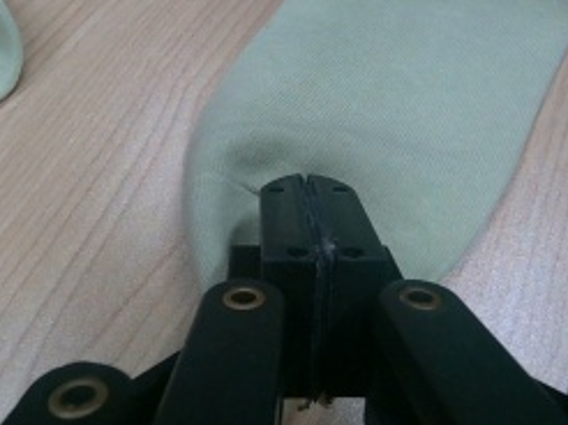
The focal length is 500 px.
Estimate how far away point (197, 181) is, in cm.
10.8
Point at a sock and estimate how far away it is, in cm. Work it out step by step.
Pixel: (379, 93)
Edges: (278, 13), (516, 160)
Apparent size = √((516 - 278)² + (160 - 13)²) = 280 px
Real size ≈ 7.8 cm
Distance from the camera = focal length × real size / apparent size = 500 × 7.8 / 280 = 13.9 cm
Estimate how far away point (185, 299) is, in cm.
10.8
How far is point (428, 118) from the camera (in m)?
0.130
